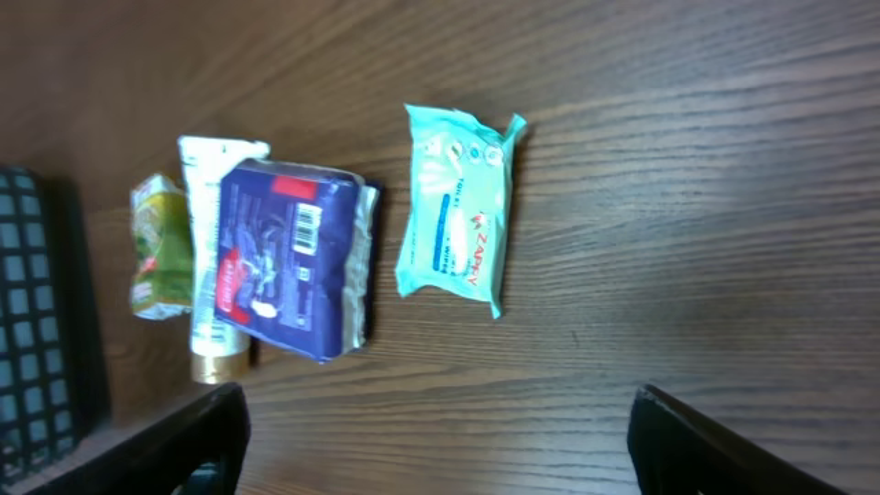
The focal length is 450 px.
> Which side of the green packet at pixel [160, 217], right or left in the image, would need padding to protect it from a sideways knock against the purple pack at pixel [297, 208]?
right
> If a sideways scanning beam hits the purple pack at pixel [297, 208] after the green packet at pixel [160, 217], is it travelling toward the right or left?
right
